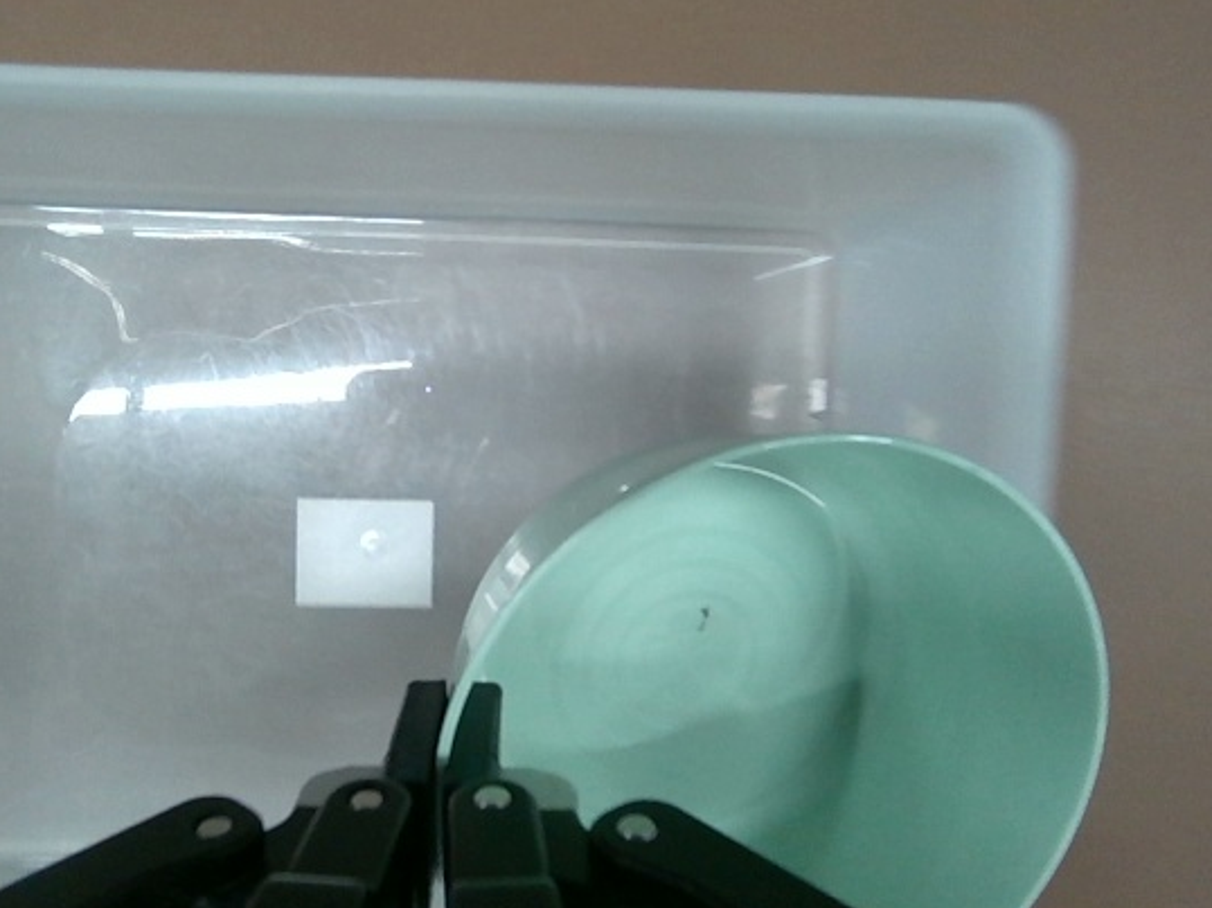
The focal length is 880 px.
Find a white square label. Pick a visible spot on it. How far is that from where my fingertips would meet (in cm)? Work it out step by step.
Where the fingertips would meet: pixel (450, 768), depth ≈ 16.4 cm
White square label: pixel (366, 550), depth ≈ 28.6 cm
Forward = object depth − fingertip depth = 28.6 − 16.4 = 12.2 cm
Right of the fingertips ≈ -3.5 cm
Down from the fingertips ≈ -2.5 cm
Straight-line distance = √(forward² + right² + down²) = √(12.2² + (-3.5)² + (-2.5)²) = 12.9 cm
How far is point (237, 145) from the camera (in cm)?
21.9
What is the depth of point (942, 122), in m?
0.191
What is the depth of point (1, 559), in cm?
28.1
